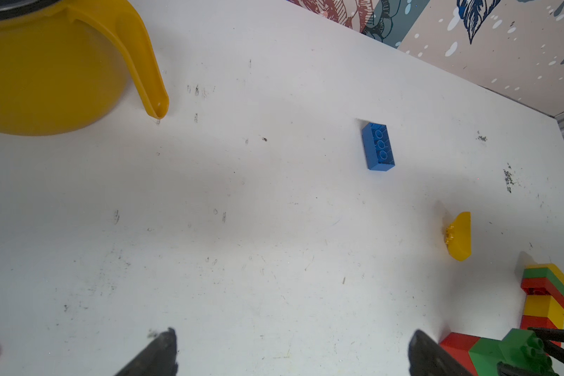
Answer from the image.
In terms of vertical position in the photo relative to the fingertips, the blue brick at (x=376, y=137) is further up.
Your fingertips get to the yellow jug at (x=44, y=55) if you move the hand 6.5 in to the left, 4.0 in up and 4.8 in forward.
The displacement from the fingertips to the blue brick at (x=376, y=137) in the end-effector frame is 4.9 in to the right, 0.6 in up and 11.5 in forward.
